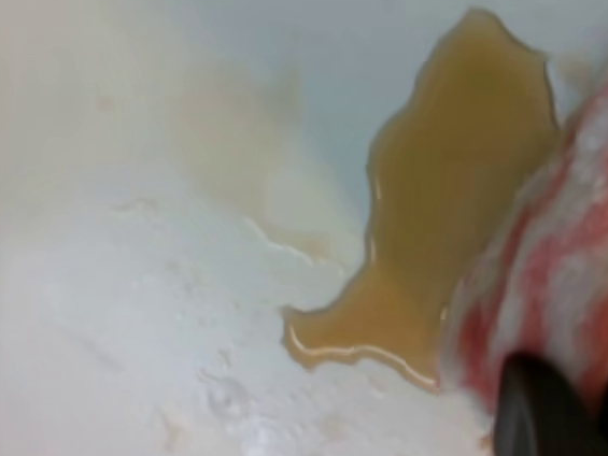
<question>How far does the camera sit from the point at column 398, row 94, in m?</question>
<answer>The depth is 0.151 m.</answer>
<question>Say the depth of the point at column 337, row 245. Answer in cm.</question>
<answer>Depth: 16.4 cm.</answer>
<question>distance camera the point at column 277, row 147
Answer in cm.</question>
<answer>I'd say 16.4 cm.</answer>
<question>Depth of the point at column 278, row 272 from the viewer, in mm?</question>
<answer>About 171 mm from the camera.</answer>
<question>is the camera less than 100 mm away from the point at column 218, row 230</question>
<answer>Nope</answer>
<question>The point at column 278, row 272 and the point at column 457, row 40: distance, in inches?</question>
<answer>I get 2.8 in.</answer>
